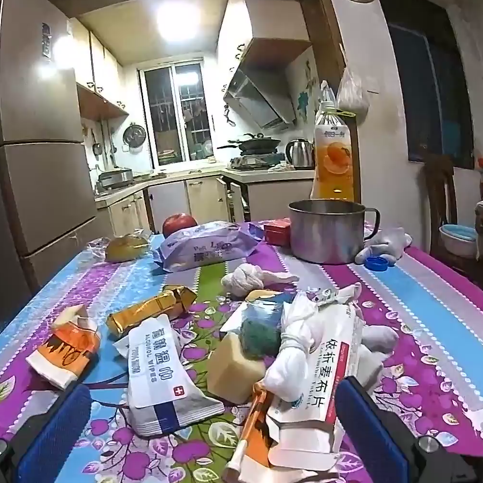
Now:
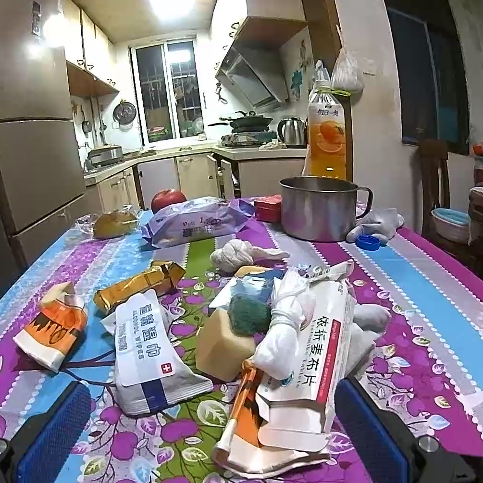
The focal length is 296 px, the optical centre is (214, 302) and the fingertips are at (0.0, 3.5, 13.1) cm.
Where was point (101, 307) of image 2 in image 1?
[113, 331]
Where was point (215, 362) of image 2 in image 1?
[226, 385]
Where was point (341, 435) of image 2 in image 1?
[350, 454]
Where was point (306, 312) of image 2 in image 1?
[315, 335]
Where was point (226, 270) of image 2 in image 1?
[236, 294]
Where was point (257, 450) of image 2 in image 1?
[267, 470]
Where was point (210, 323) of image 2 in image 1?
[222, 347]
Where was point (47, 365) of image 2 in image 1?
[60, 386]
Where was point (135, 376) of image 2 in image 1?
[148, 398]
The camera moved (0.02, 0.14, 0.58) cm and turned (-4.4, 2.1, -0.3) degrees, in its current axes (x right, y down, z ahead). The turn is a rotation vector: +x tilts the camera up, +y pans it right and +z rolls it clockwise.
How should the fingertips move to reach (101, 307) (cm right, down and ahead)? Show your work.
Match in image 1: (113, 331)
Lens distortion: small
With the camera's turn undone = (113, 331) rotated by (4.4, -2.1, 0.3) degrees = (101, 308)
Disparity in y = 308 − 307 = 1 px, too small to triangulate
Estimated depth ≈ 32.7 cm
Right of the camera ≈ -13.2 cm
Down from the camera ≈ 0.6 cm
From the fingertips = (right, down, depth) − fingertips = (-13.2, 0.6, 32.7) − (0.0, 3.5, 13.1) = (-13.2, -2.9, 19.6) cm
Is that point where the fingertips would close? no
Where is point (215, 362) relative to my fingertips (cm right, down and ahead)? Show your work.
Match in image 1: (226, 385)
Lens distortion: small
With the camera's turn undone = (226, 385) rotated by (4.4, -2.1, 0.3) degrees = (215, 361)
Disparity in y = 361 − 362 = -1 px, too small to triangulate
Estimated depth ≈ 22.4 cm
Right of the camera = (x − centre x) × depth ÷ focal length = (215 − 214) × 22.4 ÷ 296 = 0.1 cm
Down from the camera = (y − centre y) × depth ÷ focal length = (362 − 302) × 22.4 ÷ 296 = 4.5 cm
From the fingertips = (right, down, depth) − fingertips = (0.1, 4.5, 22.4) − (0.0, 3.5, 13.1) = (0.1, 1.0, 9.3) cm
Is that point where the fingertips would close? no
